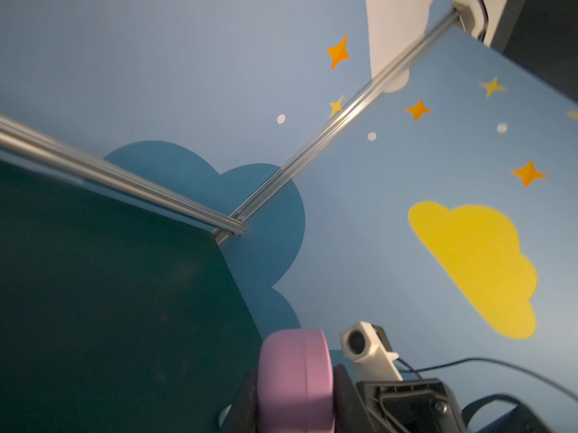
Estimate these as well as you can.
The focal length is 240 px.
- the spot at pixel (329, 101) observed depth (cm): 68.0
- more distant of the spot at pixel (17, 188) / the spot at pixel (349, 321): spot at pixel (349, 321)
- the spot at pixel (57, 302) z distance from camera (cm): 32.9
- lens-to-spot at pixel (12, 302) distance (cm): 29.2
